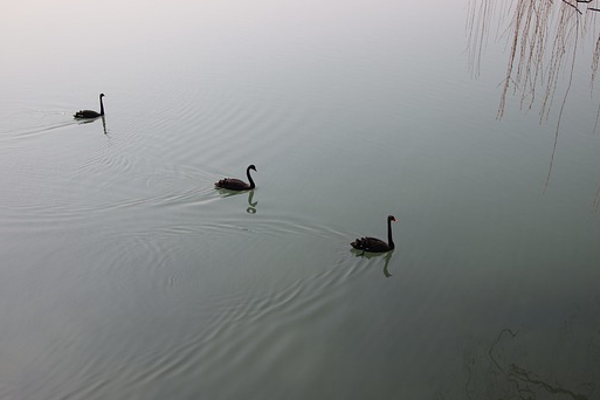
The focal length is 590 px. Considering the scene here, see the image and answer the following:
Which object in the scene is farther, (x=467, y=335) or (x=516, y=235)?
(x=516, y=235)

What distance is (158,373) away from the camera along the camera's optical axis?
5.14 m

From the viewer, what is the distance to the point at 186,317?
581cm

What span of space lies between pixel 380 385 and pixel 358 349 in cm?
48

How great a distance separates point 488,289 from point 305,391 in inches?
89.5

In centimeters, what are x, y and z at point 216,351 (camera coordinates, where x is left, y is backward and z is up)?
(75, -539, -137)

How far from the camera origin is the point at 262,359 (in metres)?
5.27

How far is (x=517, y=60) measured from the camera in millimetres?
11206

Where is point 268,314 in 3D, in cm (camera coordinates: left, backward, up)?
(31, -580, -111)

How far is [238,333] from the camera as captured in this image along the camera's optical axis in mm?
5577

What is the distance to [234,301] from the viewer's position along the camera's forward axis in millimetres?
6015

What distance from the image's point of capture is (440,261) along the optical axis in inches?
256

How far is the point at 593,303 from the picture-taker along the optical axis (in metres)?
5.72

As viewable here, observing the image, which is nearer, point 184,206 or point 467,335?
point 467,335

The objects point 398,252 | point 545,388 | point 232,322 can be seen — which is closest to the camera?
point 545,388

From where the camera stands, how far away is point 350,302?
6.01 meters

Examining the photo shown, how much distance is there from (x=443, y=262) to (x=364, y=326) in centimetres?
141

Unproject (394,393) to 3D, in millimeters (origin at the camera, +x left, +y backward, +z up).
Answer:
(-781, -4869, -1594)

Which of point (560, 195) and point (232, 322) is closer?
point (232, 322)

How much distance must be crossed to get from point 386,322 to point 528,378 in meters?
1.35

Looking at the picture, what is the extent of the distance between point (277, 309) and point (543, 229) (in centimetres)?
339

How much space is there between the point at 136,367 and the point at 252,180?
3.52 m

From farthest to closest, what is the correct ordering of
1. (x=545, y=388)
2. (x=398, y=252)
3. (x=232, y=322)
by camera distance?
(x=398, y=252)
(x=232, y=322)
(x=545, y=388)
